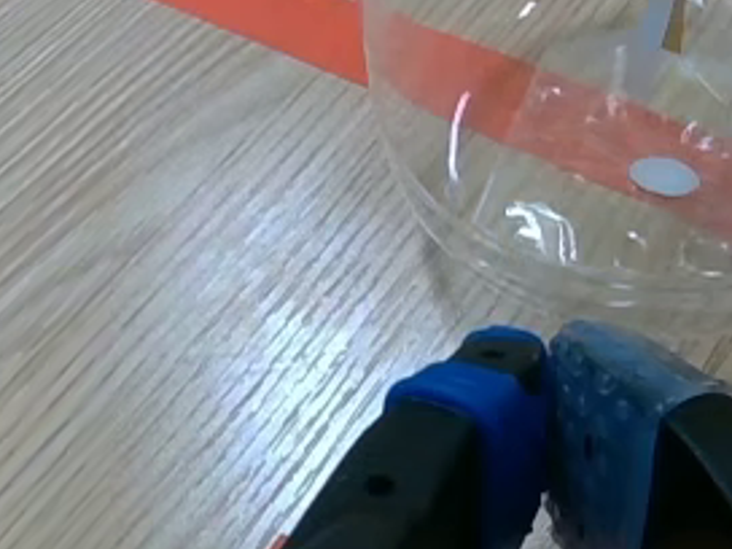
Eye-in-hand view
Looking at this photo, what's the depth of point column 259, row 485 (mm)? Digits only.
164
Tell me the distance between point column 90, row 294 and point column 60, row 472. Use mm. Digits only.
35
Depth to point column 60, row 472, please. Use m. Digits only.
0.173
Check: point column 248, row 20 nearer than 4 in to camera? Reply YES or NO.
NO
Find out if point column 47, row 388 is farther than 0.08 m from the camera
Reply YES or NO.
YES
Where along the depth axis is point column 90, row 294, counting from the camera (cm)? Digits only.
19.4
